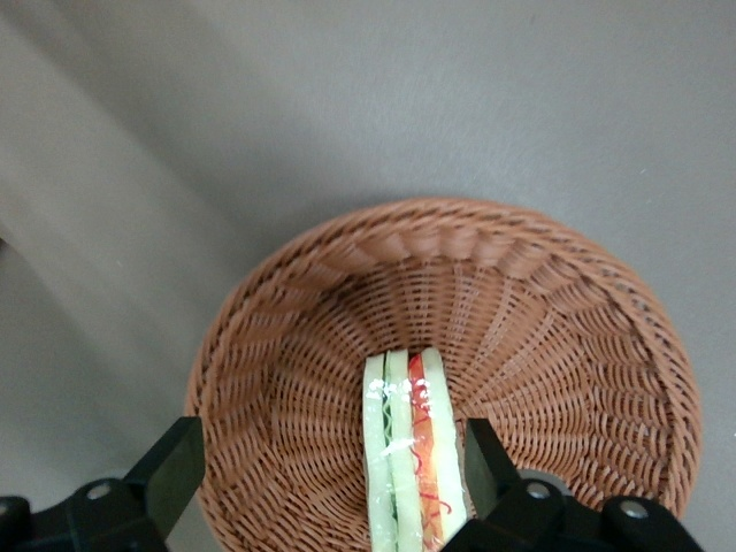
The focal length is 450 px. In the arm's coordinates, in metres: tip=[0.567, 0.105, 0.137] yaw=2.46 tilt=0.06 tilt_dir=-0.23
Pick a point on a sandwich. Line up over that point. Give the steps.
Sandwich: pixel (412, 460)
Going straight down, the gripper lands at: (360, 328)
Error right in the image ≈ 0.030 m
Error up in the image ≈ -0.056 m
Image right, in the arm's axes = (cos(yaw), sin(yaw)) = (cos(2.46), sin(2.46)) = (-0.777, 0.630)
Image up, in the arm's axes = (-sin(yaw), cos(yaw)) = (-0.630, -0.777)
Move = error right * image right + error up * image up = 0.030 * (-0.777, 0.630) + (-0.056) * (-0.630, -0.777) = (0.012, 0.062) m
New position = tip + move = (0.567, 0.105) + (0.012, 0.062) = (0.579, 0.167) m
Distance to move = sqrt(0.012^2 + 0.062^2) = 0.063 m
Lined up before the move (within 0.02 m)? 0.063 >= 0.02, so no
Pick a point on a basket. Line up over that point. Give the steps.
Basket: pixel (553, 332)
Going straight down, the gripper lands at: (360, 328)
Error right in the image ≈ 0.121 m
Error up in the image ≈ -0.003 m
Image right, in the arm's axes = (cos(yaw), sin(yaw)) = (cos(2.46), sin(2.46)) = (-0.777, 0.630)
Image up, in the arm's axes = (-sin(yaw), cos(yaw)) = (-0.630, -0.777)
Move = error right * image right + error up * image up = 0.121 * (-0.777, 0.630) + (-0.003) * (-0.630, -0.777) = (-0.092, 0.079) m
New position = tip + move = (0.567, 0.105) + (-0.092, 0.079) = (0.475, 0.184) m
Distance to move = sqrt((-0.092)^2 + 0.079^2) = 0.121 m
Lined up before the move (within 0.02 m)? 0.121 >= 0.02, so no
